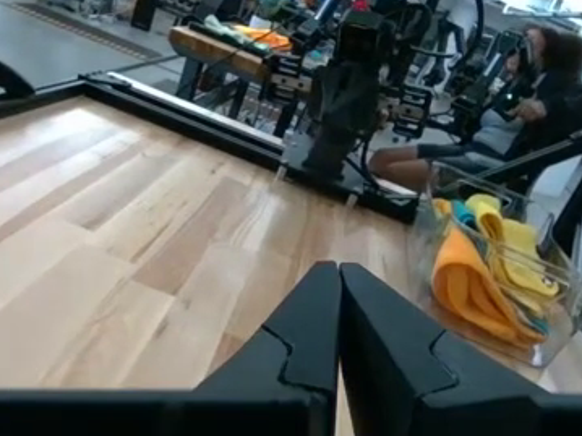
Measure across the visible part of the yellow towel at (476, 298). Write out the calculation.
Physical span ≈ 5.1 cm
Edge pixels: (456, 314), (496, 284)
Span in the image = sqrt((496 - 456)^2 + (314 - 284)^2) = 50 px
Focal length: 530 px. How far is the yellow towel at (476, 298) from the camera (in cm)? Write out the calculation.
Depth = focal length * physical span / span in the image = 530 * 5.1 / 50 = 54.1 cm
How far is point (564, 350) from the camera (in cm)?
58.9
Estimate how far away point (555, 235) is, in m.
0.76
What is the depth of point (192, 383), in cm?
33.5
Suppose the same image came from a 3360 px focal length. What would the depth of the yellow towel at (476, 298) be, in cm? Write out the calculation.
Depth = focal length * physical span / span in the image = 3360 * 5.1 / 50 = 342.7 cm
